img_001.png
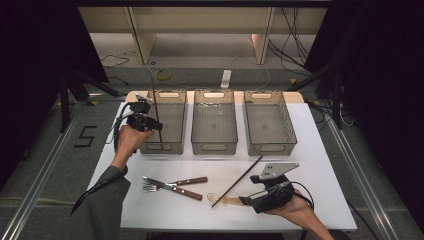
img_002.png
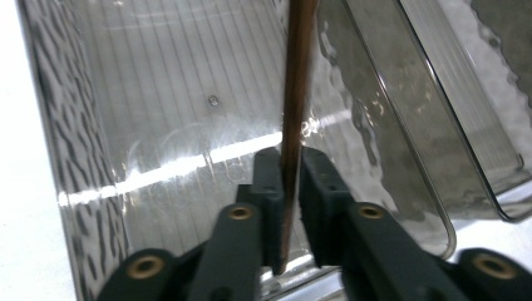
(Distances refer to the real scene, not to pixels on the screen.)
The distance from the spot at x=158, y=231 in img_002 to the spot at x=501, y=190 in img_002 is 27.8 cm.
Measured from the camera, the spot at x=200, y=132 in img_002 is 18.8 cm away.
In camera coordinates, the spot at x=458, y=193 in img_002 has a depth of 15.6 cm.
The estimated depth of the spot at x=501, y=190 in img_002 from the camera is 23.4 cm.
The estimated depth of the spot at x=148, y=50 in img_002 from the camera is 19.4 cm.
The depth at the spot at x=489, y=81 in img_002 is 25.8 cm.
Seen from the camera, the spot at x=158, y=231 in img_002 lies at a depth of 16.5 cm.
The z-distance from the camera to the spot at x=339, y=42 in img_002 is 16.5 cm.
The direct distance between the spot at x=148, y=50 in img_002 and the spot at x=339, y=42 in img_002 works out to 13.2 cm.
